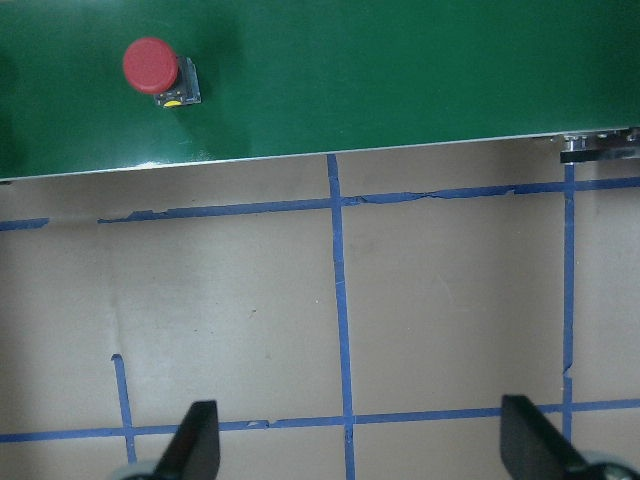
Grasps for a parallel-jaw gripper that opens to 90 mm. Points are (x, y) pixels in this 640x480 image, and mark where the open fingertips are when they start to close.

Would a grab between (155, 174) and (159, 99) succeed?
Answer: No

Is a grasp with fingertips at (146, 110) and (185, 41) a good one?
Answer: Yes

